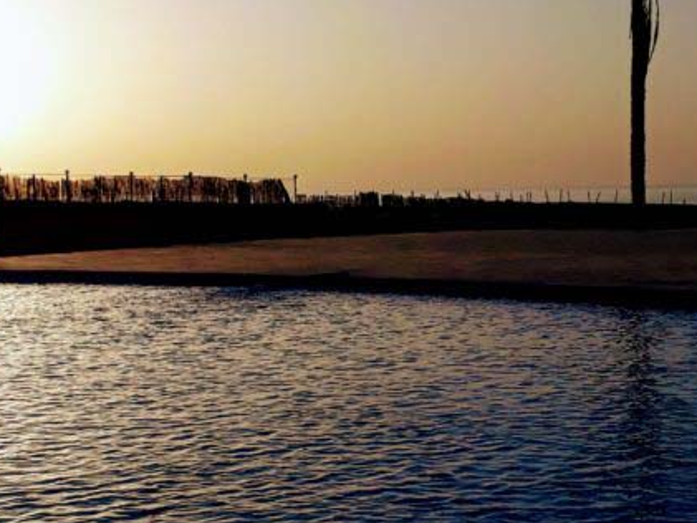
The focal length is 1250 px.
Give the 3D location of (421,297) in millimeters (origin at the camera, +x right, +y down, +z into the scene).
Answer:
(1318, 643, 22740)

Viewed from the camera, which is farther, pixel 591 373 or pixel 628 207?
pixel 628 207

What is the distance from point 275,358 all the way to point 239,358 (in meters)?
0.45

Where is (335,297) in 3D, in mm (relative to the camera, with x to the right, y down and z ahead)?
(-246, 651, 22958)

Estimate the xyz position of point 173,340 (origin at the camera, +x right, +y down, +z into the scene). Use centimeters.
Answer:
(-243, 109, 1728)

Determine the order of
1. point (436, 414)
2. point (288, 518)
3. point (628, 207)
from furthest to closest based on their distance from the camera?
point (628, 207), point (436, 414), point (288, 518)

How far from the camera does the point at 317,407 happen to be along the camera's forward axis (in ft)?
40.6

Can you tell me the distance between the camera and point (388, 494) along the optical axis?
901cm

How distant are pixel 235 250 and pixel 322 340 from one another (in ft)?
59.2

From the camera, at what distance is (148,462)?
10.0 metres

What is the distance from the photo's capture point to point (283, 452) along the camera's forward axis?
1038cm

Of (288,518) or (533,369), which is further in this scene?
(533,369)

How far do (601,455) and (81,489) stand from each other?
4.14m

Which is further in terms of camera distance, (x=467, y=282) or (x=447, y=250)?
(x=447, y=250)

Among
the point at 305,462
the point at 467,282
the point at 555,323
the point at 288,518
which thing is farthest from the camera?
the point at 467,282

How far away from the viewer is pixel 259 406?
40.8ft

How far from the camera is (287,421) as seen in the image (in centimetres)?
1171

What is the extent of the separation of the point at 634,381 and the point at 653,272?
12081 mm

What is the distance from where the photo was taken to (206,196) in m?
58.8

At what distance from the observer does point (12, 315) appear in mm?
20478

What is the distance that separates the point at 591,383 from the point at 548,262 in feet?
49.7

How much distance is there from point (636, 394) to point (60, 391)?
607 centimetres

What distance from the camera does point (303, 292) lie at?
2383cm
